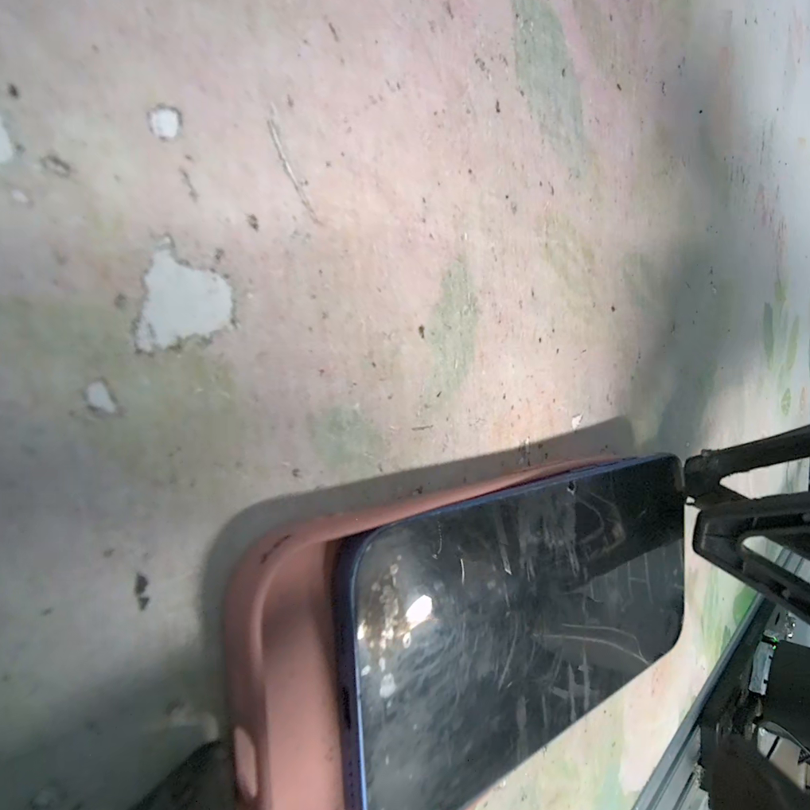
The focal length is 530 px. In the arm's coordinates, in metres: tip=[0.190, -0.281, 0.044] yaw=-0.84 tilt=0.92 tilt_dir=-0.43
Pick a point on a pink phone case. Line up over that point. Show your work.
Pink phone case: at (286, 635)
Where the gripper would land: (374, 711)
Error right in the picture ≈ -0.014 m
Error up in the picture ≈ 0.019 m
Picture right, in the arm's axes = (cos(yaw), sin(yaw)) = (cos(-0.84), sin(-0.84)) = (0.667, -0.745)
Picture up, in the arm's axes = (-sin(yaw), cos(yaw)) = (0.745, 0.667)
Move = error right × picture right + error up × picture up = -0.014 × (0.667, -0.745) + 0.019 × (0.745, 0.667) = (0.005, 0.023) m
Goal = tip + move = (0.190, -0.281) + (0.005, 0.023) = (0.195, -0.258) m
Length of the move = √(0.005² + 0.023²) = 0.024 m
Lined up to begin with (within 0.02 m)? 0.024 ≥ 0.02, so no
